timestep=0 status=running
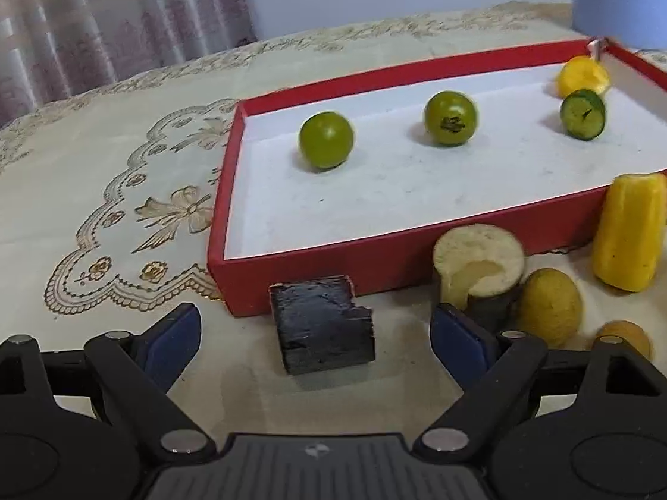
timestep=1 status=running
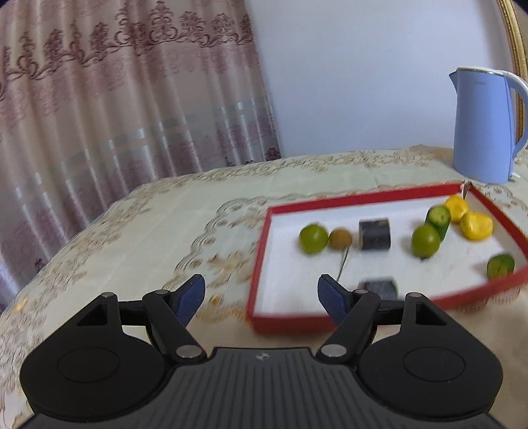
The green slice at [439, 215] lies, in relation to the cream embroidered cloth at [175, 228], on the right side of it in the image.
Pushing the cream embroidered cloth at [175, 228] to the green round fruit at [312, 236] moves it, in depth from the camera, closer
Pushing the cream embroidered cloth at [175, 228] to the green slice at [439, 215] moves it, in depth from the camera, closer
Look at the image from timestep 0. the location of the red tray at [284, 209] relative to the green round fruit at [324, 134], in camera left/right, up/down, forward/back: 23 millimetres to the left, 45 millimetres down and 11 millimetres back
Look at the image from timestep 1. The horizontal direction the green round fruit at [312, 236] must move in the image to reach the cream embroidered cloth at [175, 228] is left.
